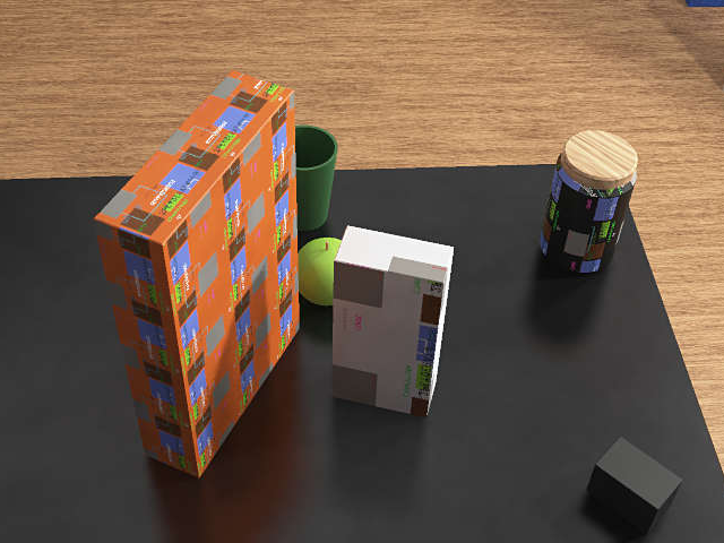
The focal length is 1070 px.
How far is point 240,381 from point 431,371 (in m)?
0.16

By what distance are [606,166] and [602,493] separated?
297mm

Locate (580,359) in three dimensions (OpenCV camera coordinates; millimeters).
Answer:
(203, 81, 981)

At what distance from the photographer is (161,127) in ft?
7.55

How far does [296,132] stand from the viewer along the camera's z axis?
105.5 cm

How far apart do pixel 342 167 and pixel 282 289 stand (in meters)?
1.34

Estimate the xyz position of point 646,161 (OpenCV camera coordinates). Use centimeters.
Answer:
(61.3, -23.8, 227.8)

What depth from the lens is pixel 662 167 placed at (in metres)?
2.27

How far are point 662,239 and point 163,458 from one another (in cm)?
146.6

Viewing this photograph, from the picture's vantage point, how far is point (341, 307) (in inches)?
33.56

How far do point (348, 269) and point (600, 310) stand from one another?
317 millimetres

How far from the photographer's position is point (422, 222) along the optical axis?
109.7 centimetres

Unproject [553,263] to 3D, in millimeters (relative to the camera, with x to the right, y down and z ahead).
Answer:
(190, -8, 1054)

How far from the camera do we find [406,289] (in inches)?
32.18

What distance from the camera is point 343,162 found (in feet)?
7.37

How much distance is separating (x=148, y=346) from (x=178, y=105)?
1650mm

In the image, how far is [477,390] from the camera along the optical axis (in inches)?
37.55

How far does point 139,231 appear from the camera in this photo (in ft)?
2.26
